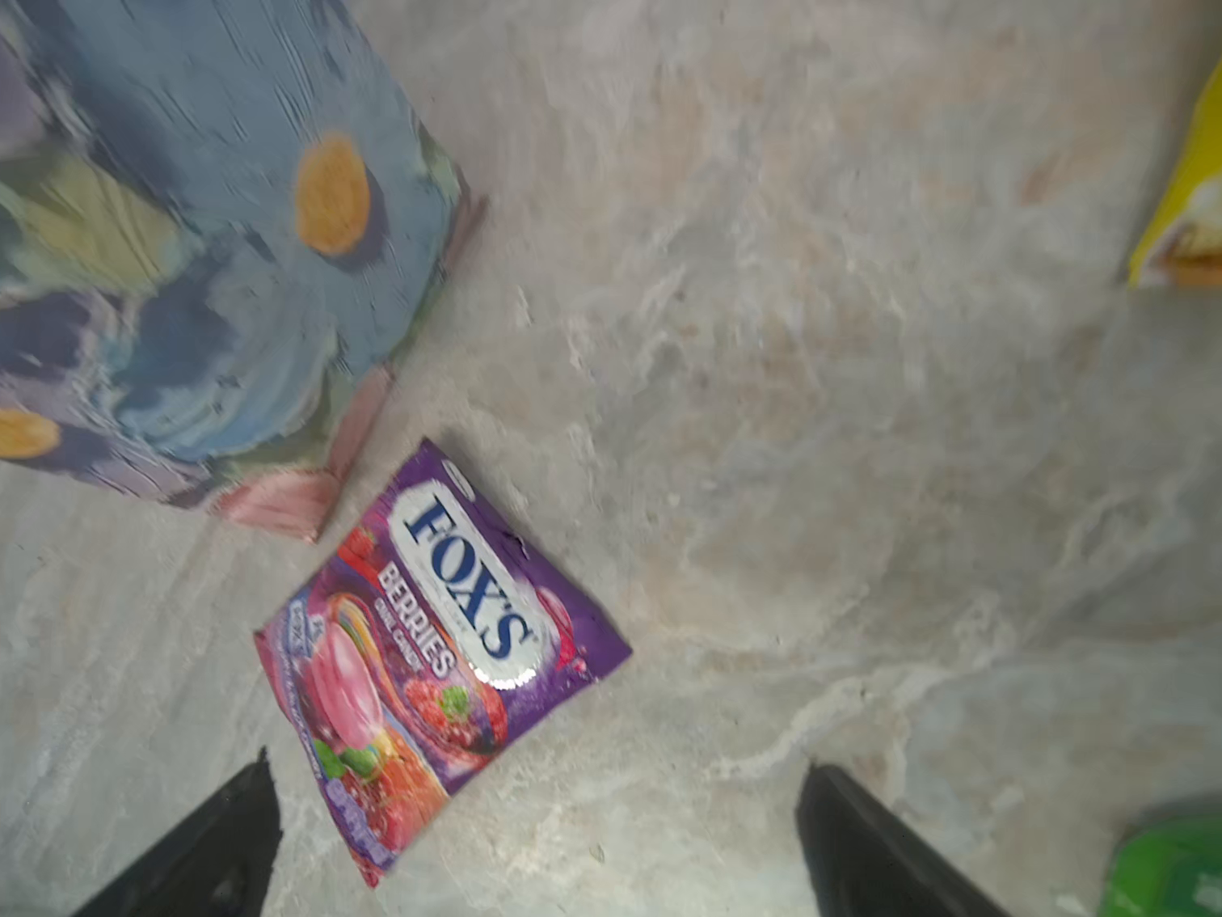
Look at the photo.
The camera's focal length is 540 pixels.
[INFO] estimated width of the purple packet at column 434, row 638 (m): 0.14
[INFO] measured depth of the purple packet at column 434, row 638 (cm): 23
